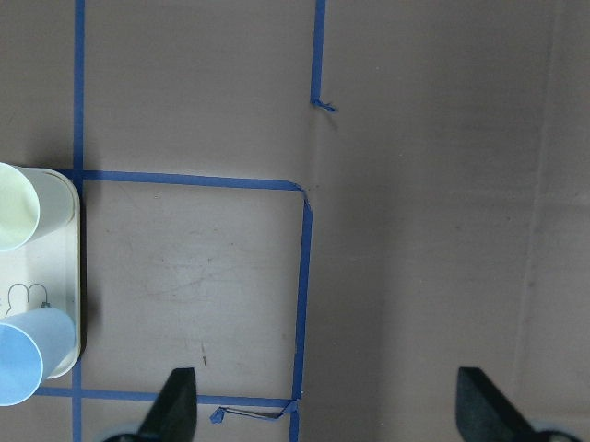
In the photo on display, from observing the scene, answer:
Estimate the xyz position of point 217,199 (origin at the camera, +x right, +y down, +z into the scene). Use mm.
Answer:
(-84, -25, 447)

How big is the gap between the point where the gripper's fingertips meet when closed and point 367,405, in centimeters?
35.2

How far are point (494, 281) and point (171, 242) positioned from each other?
1.139ft

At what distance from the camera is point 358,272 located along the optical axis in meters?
0.46

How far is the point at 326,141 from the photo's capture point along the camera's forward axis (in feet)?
1.45

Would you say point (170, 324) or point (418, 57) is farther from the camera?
point (170, 324)

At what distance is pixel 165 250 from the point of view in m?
0.45

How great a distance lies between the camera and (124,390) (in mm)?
470

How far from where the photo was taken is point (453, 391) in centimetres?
47.3

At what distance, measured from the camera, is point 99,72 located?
17.03 inches

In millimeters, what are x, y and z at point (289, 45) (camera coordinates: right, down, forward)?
(-7, -179, 432)

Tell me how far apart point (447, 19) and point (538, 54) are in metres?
0.10

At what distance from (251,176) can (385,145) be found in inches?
5.63

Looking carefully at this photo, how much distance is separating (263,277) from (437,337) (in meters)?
0.20

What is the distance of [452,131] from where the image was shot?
44.2 centimetres

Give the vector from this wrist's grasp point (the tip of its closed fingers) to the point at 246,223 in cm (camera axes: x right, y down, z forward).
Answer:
(-6.6, -5.7, 29.0)

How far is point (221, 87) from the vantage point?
435 millimetres

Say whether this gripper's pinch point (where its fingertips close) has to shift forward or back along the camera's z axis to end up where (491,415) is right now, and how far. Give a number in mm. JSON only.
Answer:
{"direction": "back", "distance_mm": 41}

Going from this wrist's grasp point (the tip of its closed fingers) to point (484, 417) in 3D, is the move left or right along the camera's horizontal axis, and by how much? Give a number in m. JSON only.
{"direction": "right", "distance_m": 0.042}

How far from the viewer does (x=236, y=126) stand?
439 millimetres

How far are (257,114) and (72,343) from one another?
0.997 ft

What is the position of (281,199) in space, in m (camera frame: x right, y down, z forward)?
(-0.016, -0.025, 0.448)

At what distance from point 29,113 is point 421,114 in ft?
1.32

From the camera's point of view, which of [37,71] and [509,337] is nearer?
[37,71]
